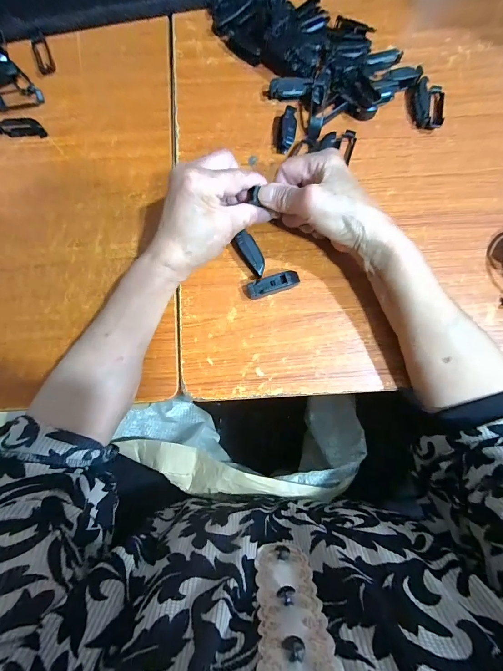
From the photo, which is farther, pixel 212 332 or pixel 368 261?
pixel 212 332

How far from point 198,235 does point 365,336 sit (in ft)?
0.646

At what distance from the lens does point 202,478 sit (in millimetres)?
350

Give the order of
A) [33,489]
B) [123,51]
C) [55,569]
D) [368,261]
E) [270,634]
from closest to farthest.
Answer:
1. [270,634]
2. [55,569]
3. [33,489]
4. [368,261]
5. [123,51]

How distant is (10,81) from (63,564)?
51.0cm

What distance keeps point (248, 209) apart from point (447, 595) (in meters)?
0.324

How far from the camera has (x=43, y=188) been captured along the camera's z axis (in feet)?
1.188

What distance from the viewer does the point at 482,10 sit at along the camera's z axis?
1.253 feet

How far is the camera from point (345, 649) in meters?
0.159

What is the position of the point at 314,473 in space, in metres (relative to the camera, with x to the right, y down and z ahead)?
(0.070, 0.156, 0.350)

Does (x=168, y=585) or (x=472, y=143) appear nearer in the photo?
(x=168, y=585)

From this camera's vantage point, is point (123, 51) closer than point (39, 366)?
No

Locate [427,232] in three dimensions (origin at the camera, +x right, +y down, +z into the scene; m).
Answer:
(0.196, -0.114, 0.344)

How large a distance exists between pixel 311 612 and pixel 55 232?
1.375ft

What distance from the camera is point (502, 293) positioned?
335 mm

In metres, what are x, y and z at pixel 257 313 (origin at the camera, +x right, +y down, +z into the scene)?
(0.006, -0.023, 0.330)

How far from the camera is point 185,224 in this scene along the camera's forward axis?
0.897 feet

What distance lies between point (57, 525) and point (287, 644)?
0.166m

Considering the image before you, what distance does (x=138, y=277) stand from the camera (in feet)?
0.936

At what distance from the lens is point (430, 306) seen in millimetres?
266

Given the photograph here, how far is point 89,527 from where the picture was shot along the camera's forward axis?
24.4cm

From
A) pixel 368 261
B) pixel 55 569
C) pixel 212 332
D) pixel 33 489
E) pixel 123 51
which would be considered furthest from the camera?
pixel 123 51

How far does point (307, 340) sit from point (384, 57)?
1.133ft
